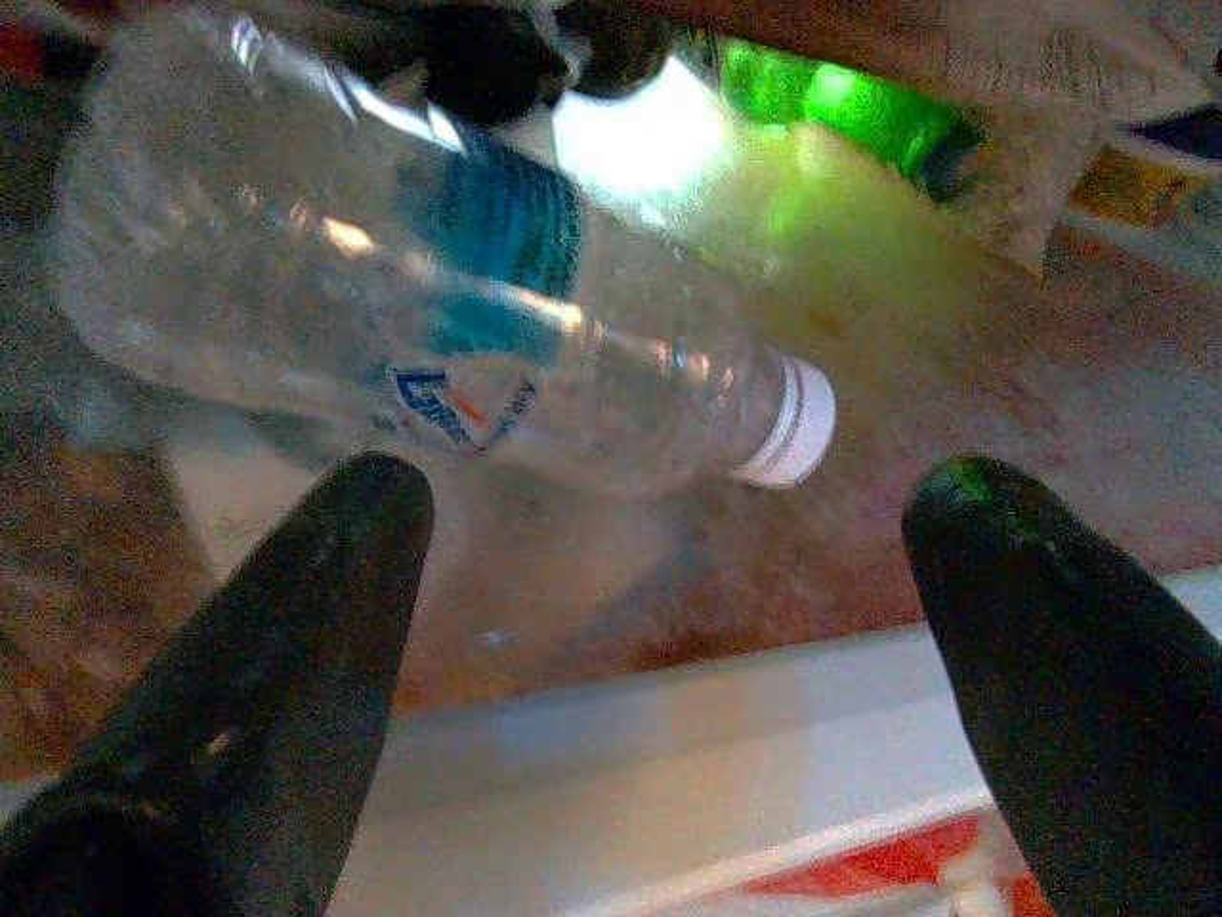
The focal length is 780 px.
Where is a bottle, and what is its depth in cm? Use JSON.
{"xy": [281, 239], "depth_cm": 11.1}
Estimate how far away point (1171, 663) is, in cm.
6.2
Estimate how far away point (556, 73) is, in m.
0.266
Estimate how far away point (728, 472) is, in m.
0.163
